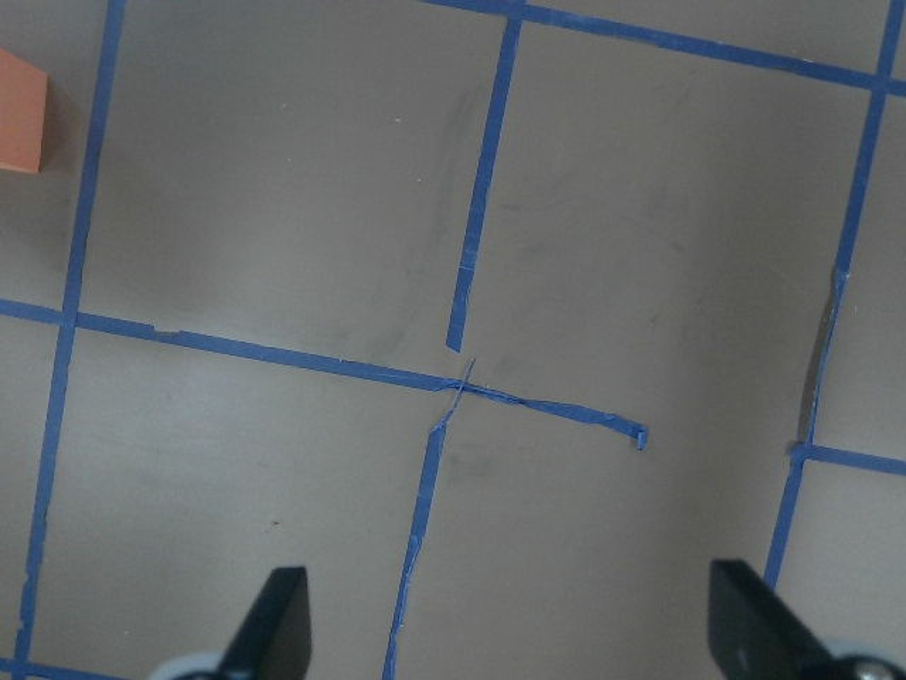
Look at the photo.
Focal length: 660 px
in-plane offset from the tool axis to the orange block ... 27.0cm to the left, 18.6cm up
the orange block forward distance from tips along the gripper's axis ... 24.4cm
